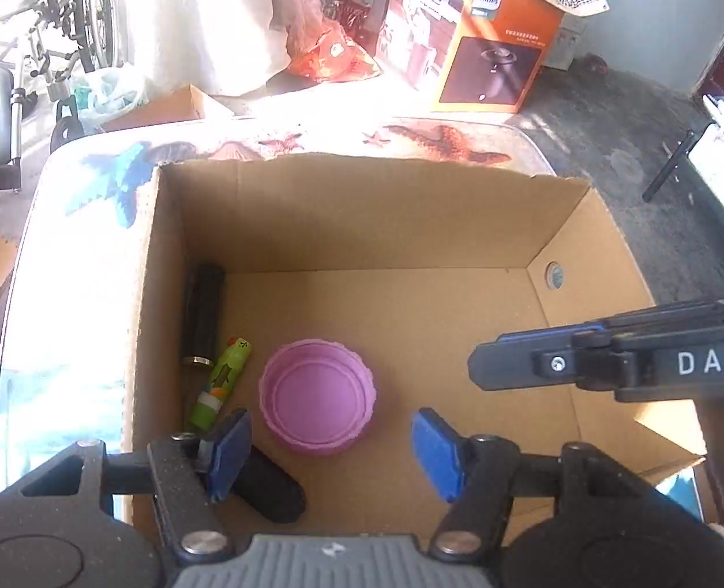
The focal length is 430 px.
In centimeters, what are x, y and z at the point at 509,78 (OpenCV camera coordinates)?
(53.5, -77.2, 134.2)

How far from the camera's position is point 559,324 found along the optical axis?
35.4 cm

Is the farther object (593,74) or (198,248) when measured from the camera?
(593,74)

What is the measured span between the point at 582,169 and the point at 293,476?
1.551 meters

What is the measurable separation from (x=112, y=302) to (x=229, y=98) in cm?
114.0

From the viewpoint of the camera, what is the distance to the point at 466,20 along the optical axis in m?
1.086

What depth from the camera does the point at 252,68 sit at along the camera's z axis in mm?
1130

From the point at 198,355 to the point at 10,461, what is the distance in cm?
16.7

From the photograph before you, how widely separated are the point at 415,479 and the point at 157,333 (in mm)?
188

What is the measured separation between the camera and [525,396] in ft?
1.050

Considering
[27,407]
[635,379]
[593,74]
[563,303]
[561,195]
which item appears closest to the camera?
[635,379]

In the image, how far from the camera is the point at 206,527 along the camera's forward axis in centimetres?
5.9

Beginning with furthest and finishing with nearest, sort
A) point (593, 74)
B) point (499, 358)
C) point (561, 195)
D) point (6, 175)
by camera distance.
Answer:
point (593, 74) → point (6, 175) → point (561, 195) → point (499, 358)

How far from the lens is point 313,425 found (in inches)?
10.65

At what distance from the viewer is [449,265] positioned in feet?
1.228

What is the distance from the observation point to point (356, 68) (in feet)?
4.578

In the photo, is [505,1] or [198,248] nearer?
[198,248]

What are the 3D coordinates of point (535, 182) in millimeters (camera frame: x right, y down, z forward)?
(129, -83, 293)

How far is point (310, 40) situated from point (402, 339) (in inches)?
51.23

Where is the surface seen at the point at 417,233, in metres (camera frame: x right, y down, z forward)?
(0.043, -0.047, 0.330)

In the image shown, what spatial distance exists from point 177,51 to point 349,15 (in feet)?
3.063

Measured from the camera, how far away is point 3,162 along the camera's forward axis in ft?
1.960
